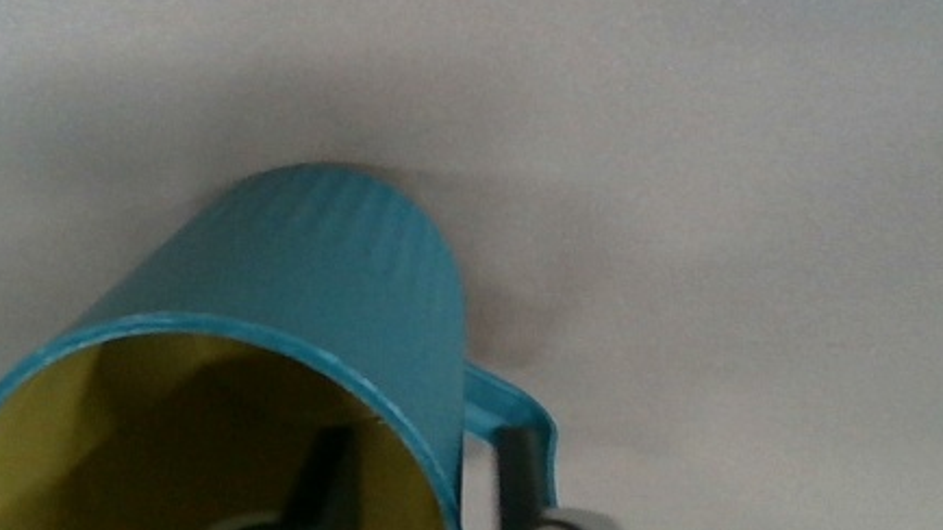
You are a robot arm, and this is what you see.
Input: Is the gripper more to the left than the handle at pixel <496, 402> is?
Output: yes
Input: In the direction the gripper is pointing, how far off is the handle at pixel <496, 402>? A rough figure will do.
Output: 3 centimetres
